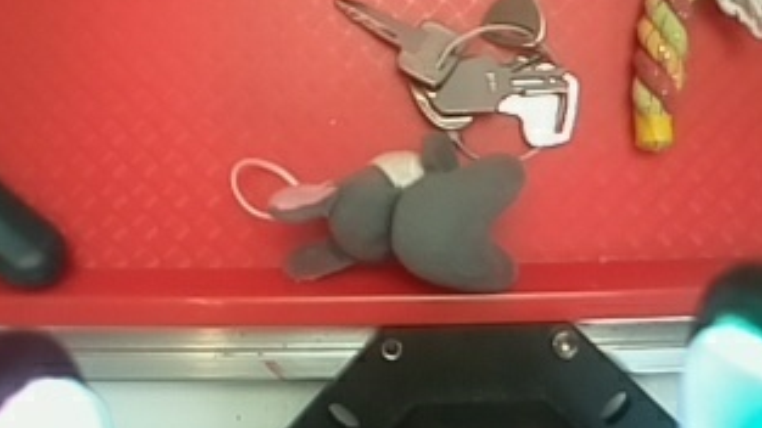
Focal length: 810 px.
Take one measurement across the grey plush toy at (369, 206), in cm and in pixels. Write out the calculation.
Physical size ~ 7.8 cm
Edges: (271, 199), (497, 216)
Apparent size = sqrt((497 - 271)**2 + (216 - 199)**2) = 227 px
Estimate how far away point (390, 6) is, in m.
0.290
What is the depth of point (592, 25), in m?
0.291
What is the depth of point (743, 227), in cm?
28.5
